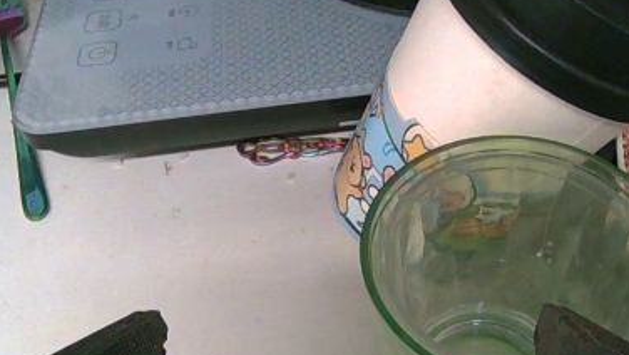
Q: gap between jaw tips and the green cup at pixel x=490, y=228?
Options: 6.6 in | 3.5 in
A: 3.5 in
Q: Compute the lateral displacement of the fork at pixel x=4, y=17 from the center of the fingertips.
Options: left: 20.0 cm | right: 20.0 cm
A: left: 20.0 cm
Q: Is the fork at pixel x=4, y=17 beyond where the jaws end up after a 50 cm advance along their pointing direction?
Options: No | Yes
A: No
